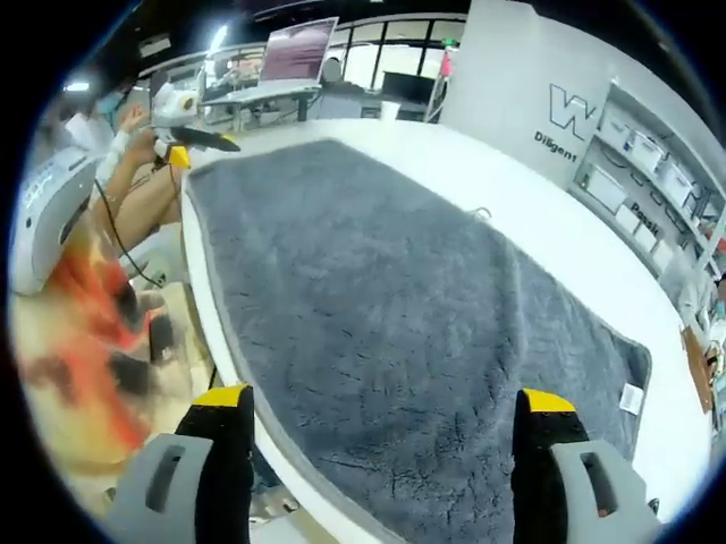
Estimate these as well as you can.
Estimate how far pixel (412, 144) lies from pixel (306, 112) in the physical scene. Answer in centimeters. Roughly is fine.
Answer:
43 centimeters
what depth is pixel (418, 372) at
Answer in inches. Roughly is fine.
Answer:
6 inches
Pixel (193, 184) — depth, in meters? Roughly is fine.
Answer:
0.28 meters
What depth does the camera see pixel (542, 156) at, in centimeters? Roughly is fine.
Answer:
184 centimeters
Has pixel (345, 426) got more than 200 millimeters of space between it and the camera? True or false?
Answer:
False
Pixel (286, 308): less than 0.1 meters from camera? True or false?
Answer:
False
